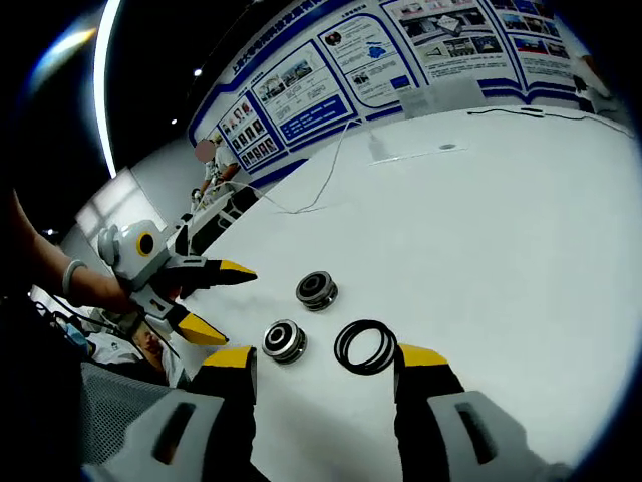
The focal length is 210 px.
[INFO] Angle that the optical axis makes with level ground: 28°
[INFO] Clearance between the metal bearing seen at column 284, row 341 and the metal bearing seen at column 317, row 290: 24 mm
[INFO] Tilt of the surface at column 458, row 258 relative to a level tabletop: 0°
